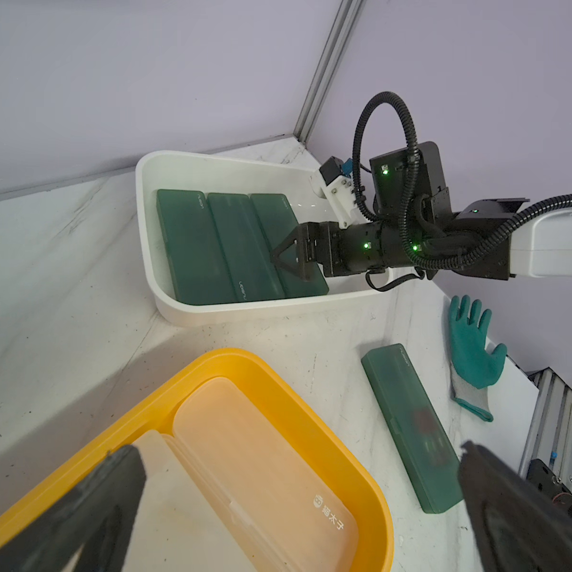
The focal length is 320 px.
Prompt: fingertips—the yellow tray @ column 312, row 439 distance? Use meters.
Response: 0.261 meters

